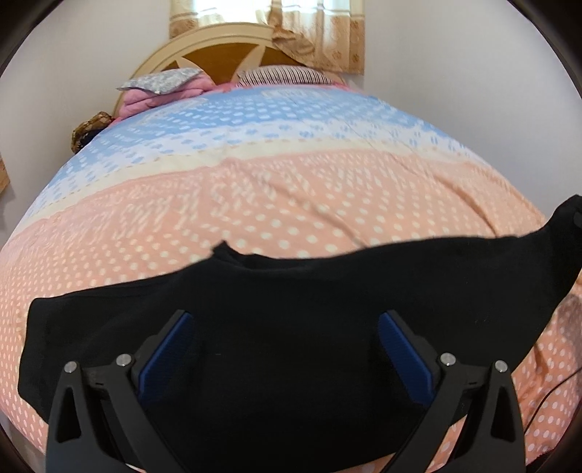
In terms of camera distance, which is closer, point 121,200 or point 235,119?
point 121,200

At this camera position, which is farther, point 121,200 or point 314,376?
point 121,200

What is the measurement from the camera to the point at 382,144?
373mm

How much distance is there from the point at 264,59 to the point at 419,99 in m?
1.06

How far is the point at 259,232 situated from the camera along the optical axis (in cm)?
20.3

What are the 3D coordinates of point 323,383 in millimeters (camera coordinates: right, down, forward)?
(21, 70, 100)

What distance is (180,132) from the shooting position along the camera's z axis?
1.465 feet

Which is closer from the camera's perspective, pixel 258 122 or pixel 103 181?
pixel 103 181

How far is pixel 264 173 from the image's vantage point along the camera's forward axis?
277 millimetres

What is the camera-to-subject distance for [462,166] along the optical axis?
1.121 ft

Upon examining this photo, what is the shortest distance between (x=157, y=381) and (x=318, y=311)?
96mm

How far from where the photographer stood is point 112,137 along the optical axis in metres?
0.55

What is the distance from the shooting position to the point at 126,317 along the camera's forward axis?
13.0 cm

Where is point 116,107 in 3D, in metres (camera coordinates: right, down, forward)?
(-1.162, -0.976, 0.977)

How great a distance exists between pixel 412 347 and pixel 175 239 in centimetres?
21.6

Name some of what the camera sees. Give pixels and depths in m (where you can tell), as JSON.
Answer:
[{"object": "wooden headboard", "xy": [218, 54]}, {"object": "thin dark cable", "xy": [553, 389]}, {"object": "black pants", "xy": [291, 302], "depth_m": 0.133}, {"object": "curtained window", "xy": [320, 32]}, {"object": "bed cover", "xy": [273, 203], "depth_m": 0.230}]

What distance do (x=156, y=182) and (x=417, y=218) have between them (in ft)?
1.14

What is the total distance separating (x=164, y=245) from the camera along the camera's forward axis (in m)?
0.20
